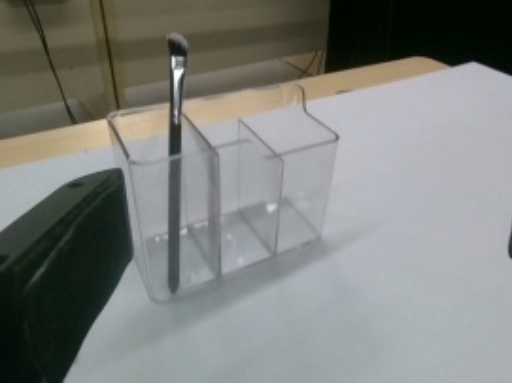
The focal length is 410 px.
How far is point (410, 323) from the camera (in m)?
0.247
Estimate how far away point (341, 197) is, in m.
0.347
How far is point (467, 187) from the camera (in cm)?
37.1
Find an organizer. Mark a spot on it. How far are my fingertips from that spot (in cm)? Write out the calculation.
Where the fingertips would meet: pixel (315, 183), depth ≈ 11.4 cm
Organizer: pixel (256, 161), depth ≈ 23.0 cm
Ahead = object depth - fingertip depth = 23.0 - 11.4 = 11.6 cm
Right of the fingertips ≈ -2.3 cm
Down from the fingertips ≈ -0.5 cm
Distance = √(ahead² + right² + down²) = √(11.6² + (-2.3)² + (-0.5)²) = 11.8 cm
